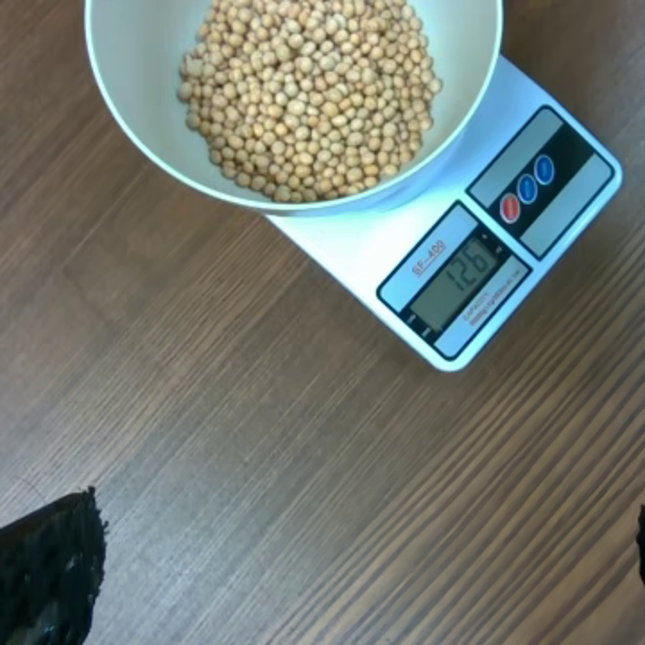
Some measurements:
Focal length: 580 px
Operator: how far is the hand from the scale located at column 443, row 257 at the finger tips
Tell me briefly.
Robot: roughly 22 centimeters
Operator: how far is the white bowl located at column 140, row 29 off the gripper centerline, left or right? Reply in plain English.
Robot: For the white bowl located at column 140, row 29: 11 centimeters to the left.
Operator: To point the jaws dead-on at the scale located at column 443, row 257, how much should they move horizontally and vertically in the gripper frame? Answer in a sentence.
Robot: The sideways and vertical offset from the gripper's axis to the scale located at column 443, row 257 is 3 centimeters to the right and 3 centimeters down.
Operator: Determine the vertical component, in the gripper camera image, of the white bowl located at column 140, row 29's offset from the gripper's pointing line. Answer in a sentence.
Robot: Nudge it 8 centimeters up.
